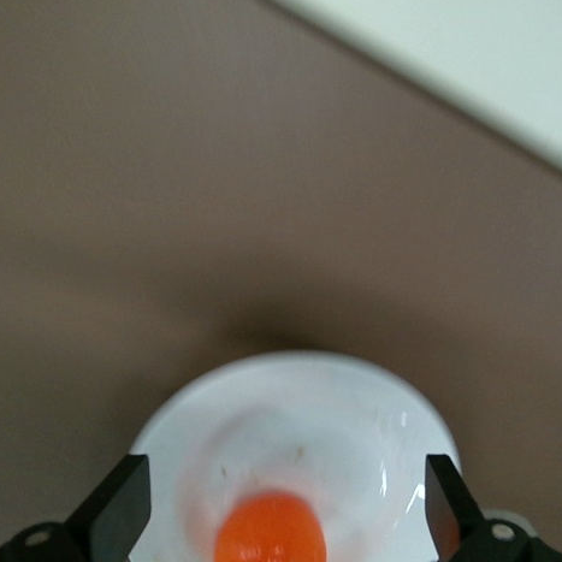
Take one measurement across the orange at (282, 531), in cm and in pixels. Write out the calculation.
True span ≈ 7.0 cm
Edges: (219, 531), (321, 531)
Span in pixels = 321 - 219 = 102 px
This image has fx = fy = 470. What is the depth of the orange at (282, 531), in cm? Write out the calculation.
Distance = focal length * true span / span in pixels = 470 * 7.0 / 102 = 32.3 cm
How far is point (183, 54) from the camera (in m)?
0.261
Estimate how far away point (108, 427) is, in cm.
31.4
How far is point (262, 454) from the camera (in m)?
0.329
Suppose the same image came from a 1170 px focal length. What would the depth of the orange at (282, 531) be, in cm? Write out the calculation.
Distance = focal length * true span / span in pixels = 1170 * 7.0 / 102 = 80.3 cm
